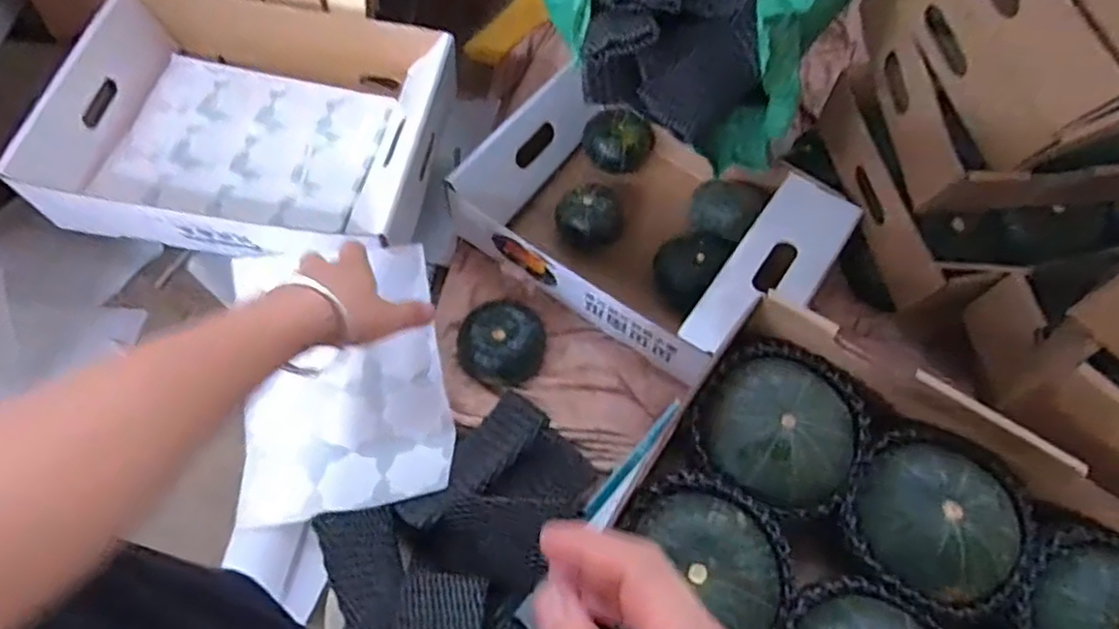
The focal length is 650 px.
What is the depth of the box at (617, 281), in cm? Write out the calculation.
Edges: (506, 119), (798, 305)
True span ≈ 39.4 cm
Span in the image = √((798 - 506)² + (305 - 119)²) = 346 px
Depth = focal length × true span / span in the image = 650 × 39.4 / 346 = 74.0 cm
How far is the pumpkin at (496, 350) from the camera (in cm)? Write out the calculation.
Edges: (499, 299), (499, 390)
True span ≈ 9.4 cm
Span in the image = 390 - 299 = 91 px
Depth = focal length × true span / span in the image = 650 × 9.4 / 91 = 67.1 cm
